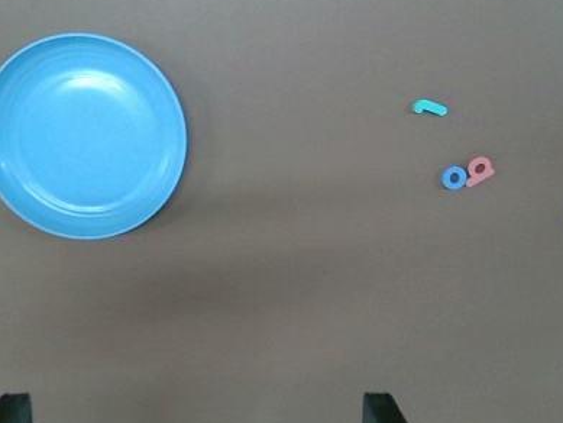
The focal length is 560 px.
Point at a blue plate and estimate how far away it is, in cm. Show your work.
Location: (80, 129)
Opposite edges: (82, 34), (82, 238)
Span in the image = 238 − 34 = 204 px
Actual span ≈ 19.7 cm
Depth = focal length × actual span ÷ span in the image = 560 × 19.7 ÷ 204 = 54.1 cm
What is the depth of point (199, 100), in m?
0.56
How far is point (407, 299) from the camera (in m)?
0.61
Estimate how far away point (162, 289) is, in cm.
59.7
